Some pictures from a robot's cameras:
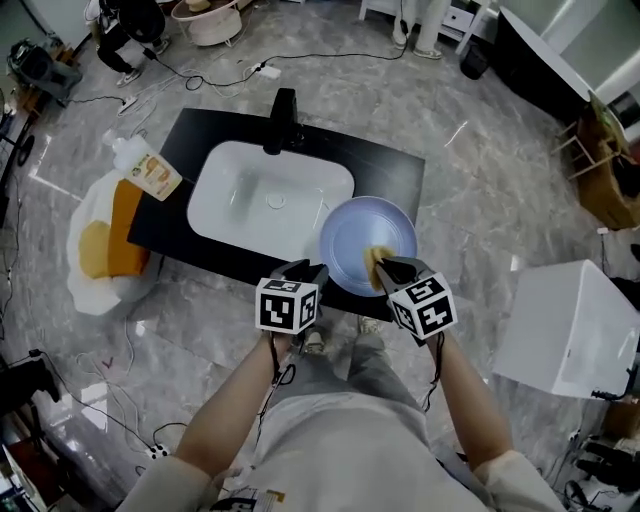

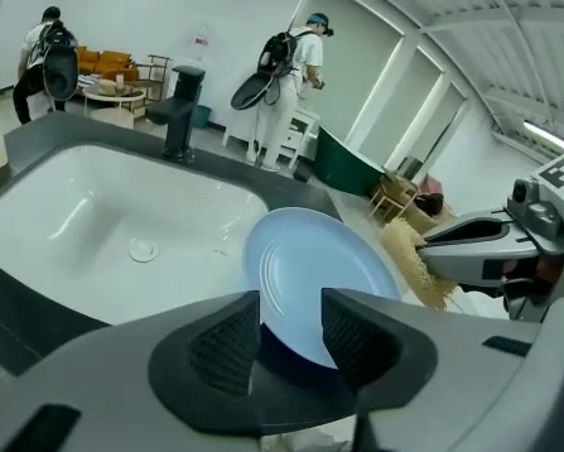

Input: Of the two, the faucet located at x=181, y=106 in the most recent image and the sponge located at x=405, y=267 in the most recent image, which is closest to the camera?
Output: the sponge
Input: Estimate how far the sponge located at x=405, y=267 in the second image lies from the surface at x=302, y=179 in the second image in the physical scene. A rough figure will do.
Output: 227 centimeters
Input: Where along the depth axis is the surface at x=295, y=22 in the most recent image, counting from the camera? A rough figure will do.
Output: 164 centimeters
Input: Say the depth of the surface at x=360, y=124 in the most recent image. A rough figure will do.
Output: 266 centimeters
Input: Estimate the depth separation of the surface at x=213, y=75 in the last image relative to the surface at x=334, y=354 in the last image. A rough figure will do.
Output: 189 centimeters
